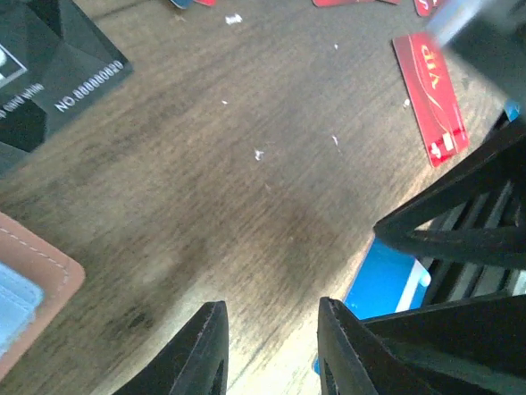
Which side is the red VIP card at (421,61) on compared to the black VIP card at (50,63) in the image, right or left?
right
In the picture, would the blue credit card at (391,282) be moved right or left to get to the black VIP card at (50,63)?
left
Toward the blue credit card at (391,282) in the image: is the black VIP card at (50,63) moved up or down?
down
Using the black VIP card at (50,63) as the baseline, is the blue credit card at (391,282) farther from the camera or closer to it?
farther
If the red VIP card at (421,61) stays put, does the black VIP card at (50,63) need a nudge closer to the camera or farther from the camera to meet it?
farther
